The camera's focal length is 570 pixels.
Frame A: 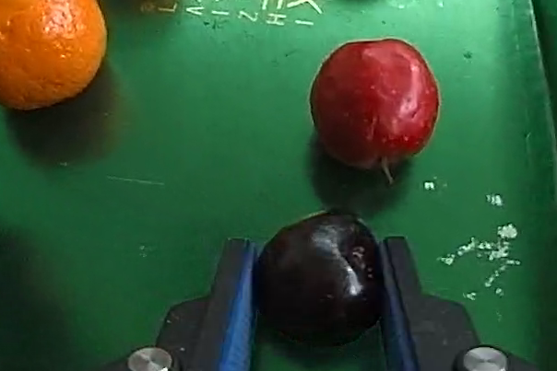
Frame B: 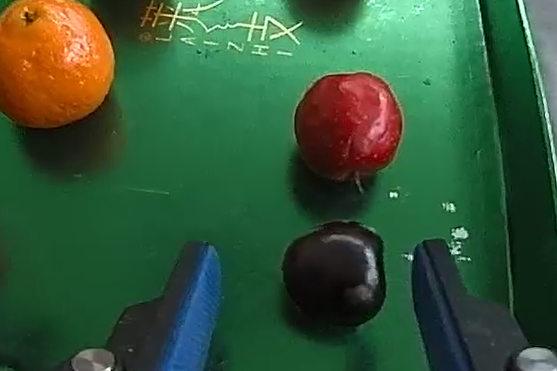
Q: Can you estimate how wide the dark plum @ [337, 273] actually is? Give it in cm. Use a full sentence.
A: To fit around the dark plum @ [337, 273], the fingers should spread 3 cm.
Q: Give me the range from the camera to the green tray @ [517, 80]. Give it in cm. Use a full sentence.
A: The range from the camera to the green tray @ [517, 80] is 19 cm.
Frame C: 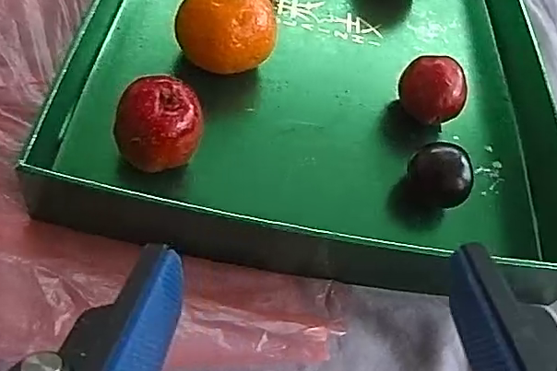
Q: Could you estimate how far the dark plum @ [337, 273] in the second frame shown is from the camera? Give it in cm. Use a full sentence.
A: The dark plum @ [337, 273] in the second frame shown has a depth from the camera of 14 cm.
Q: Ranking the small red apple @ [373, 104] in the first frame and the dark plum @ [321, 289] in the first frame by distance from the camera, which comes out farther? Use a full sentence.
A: In terms of distance to the camera, between the small red apple @ [373, 104] in the first frame and the dark plum @ [321, 289] in the first frame the larger belongs to the small red apple.
